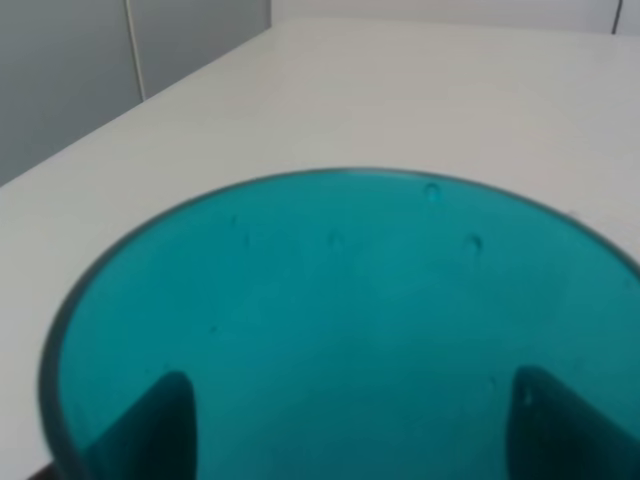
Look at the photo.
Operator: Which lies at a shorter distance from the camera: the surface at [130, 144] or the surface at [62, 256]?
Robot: the surface at [62, 256]
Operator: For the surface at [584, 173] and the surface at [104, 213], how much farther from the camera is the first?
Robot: 1.9 inches
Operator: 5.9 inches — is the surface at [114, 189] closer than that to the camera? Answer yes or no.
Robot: no
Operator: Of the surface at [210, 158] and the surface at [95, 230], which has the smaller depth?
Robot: the surface at [95, 230]
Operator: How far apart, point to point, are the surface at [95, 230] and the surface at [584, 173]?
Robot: 9.8 inches
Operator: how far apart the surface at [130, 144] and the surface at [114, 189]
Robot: 2.3 inches
